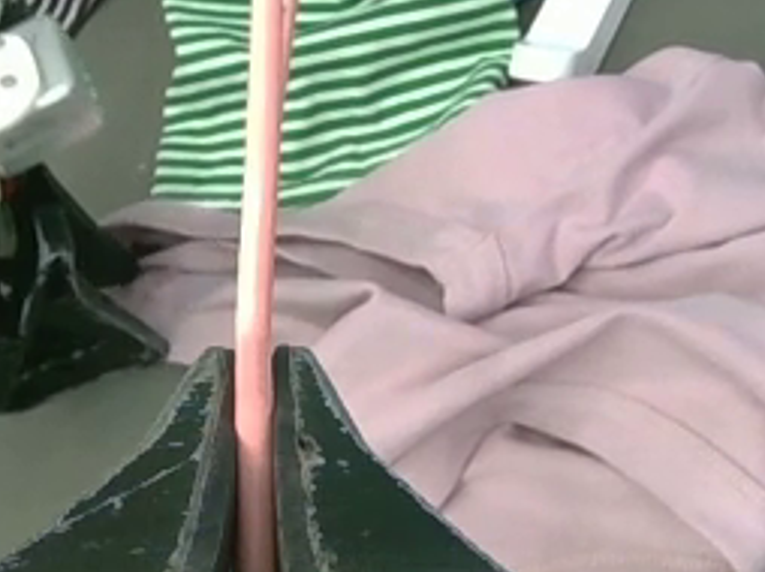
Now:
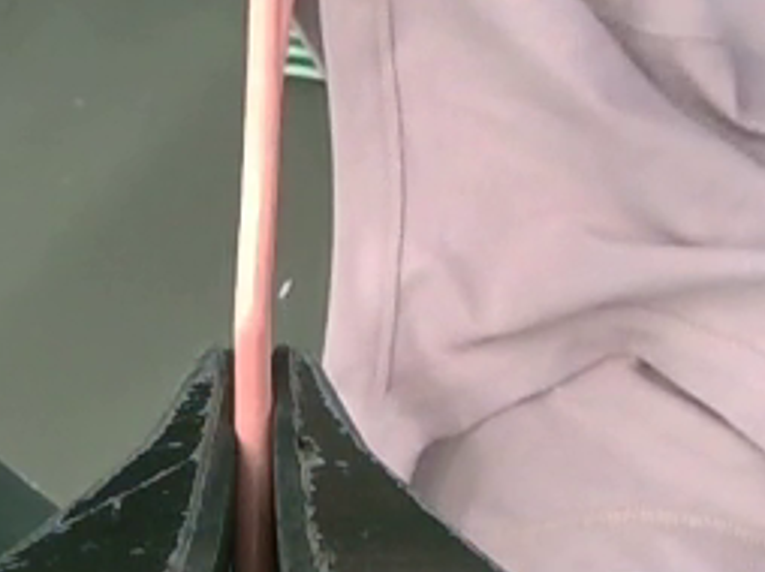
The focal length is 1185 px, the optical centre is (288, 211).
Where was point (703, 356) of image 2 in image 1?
[568, 406]
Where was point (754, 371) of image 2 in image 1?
[610, 410]
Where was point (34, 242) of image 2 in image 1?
out of view
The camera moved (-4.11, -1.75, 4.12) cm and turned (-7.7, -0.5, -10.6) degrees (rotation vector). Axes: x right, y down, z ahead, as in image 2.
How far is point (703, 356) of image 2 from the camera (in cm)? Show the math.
Same point in image 1: (568, 406)
Lens distortion: small
Without the rotation = (568, 406) rotated by (7.7, 0.5, 10.6) degrees = (549, 294)
Disparity in x = 549 − 703 = -154 px
Pixels from centre = 549 − 288 = 261 px
Depth = (focal length × move right − pixels from centre × move ahead) ÷ disparity = (1185 × (-4.11) − 261 × 4.12) ÷ (-154) = (-4870.35 − 1075.32) ÷ (-154) = -5945.67 ÷ (-154) = 38.6 cm
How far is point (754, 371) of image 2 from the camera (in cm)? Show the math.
Same point in image 1: (610, 410)
Lens distortion: small
Without the rotation = (610, 410) rotated by (7.7, 0.5, 10.6) degrees = (589, 306)
Disparity in x = 589 − 754 = -165 px
Pixels from centre = 589 − 288 = 301 px
Depth = (focal length × move right − pixels from centre × move ahead) ÷ disparity = (1185 × (-4.11) − 301 × 4.12) ÷ (-165) = (-4870.35 − 1240.12) ÷ (-165) = -6110.47 ÷ (-165) = 37.0 cm
